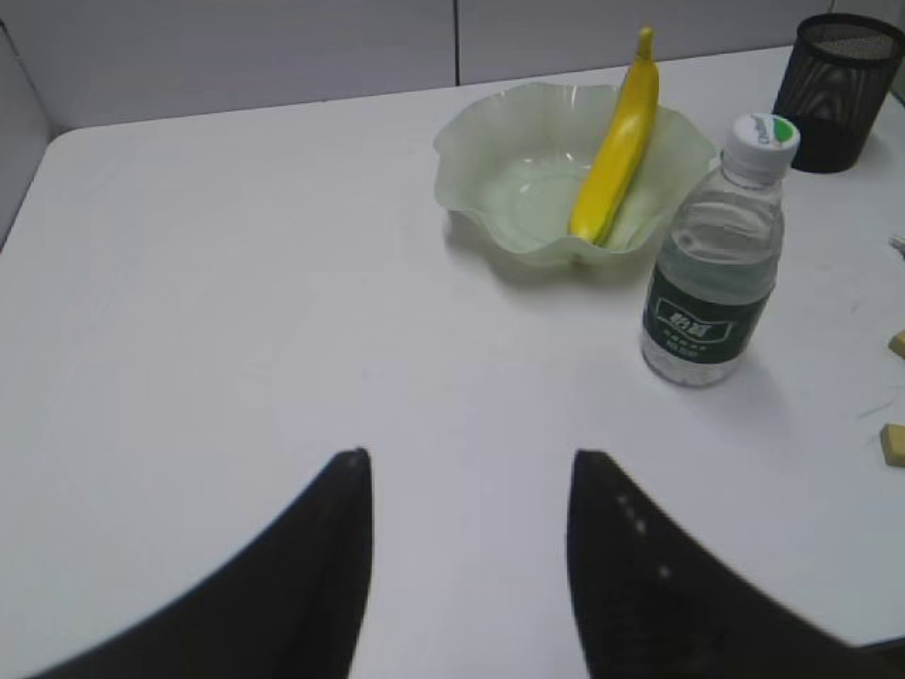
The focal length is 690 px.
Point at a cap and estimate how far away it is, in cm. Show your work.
Location: (761, 144)
Edge pixels: (749, 179), (773, 115)
Apparent size = √((773 − 749)² + (179 − 115)²) = 68 px
Real size ≈ 3.2 cm
Distance from the camera = focal length × real size / apparent size = 690 × 3.2 / 68 = 32.5 cm
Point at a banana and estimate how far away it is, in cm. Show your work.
Location: (601, 194)
Edge pixels: (608, 130), (646, 144)
Apparent size = √((646 − 608)² + (144 − 130)²) = 40 px
Real size ≈ 3.1 cm
Distance from the camera = focal length × real size / apparent size = 690 × 3.1 / 40 = 53.5 cm
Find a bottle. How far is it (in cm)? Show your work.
Location: (714, 272)
Edge pixels: (672, 225), (776, 271)
Apparent size = √((776 − 672)² + (271 − 225)²) = 114 px
Real size ≈ 5.9 cm
Distance from the camera = focal length × real size / apparent size = 690 × 5.9 / 114 = 35.7 cm
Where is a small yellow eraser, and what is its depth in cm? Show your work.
Location: (894, 432)
Edge pixels: (892, 425), (892, 464)
Apparent size = 464 − 425 = 39 px
Real size ≈ 2.2 cm
Distance from the camera = focal length × real size / apparent size = 690 × 2.2 / 39 = 38.9 cm
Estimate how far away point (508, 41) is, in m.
0.69
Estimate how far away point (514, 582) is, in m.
0.36
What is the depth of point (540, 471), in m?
0.40
